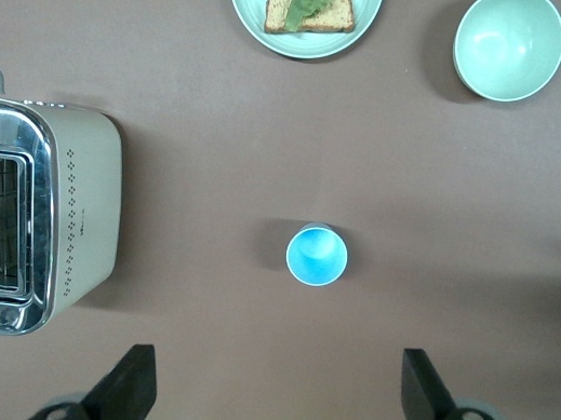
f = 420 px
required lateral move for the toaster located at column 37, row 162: left
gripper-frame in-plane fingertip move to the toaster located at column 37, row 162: left by 26.1 centimeters and up by 9.1 centimeters
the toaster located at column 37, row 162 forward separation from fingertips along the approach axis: 26.3 centimeters
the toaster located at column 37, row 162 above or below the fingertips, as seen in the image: above
